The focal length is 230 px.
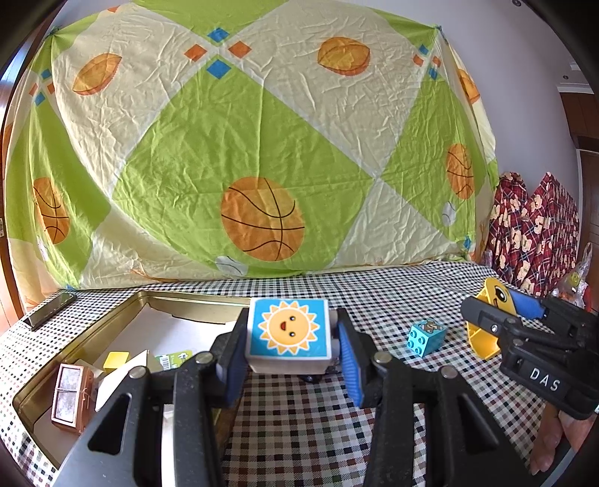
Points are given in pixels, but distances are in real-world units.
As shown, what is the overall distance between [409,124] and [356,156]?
17.9 cm

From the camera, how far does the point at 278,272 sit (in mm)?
462

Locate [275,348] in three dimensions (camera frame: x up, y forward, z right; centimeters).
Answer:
(-4.0, 9.2, -0.7)

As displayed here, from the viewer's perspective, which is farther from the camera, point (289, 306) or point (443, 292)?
point (443, 292)

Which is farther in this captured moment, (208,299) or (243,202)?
(243,202)

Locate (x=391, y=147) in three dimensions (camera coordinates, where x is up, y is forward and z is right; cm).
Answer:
(23.7, 42.7, 21.6)

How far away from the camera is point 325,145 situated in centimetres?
39.8

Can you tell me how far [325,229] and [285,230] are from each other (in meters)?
0.079

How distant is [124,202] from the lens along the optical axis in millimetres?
348

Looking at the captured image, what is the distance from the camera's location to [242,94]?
337 millimetres

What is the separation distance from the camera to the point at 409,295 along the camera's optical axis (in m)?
0.387

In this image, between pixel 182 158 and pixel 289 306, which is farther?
pixel 182 158

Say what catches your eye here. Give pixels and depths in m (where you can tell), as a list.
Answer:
- yellow cube (116, 362): 0.169 m
- phone-like slab (51, 309)
- gold tin (112, 318): 0.230 m
- patterned sheet (262, 150): 0.376 m
- brown framed block (69, 397)
- small teal brick (427, 335): 0.221 m

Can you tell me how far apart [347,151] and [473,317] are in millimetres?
383

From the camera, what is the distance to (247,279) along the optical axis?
1.551 ft

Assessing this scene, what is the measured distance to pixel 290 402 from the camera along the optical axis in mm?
184

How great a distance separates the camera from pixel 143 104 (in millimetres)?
292

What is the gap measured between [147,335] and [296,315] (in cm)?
26.3
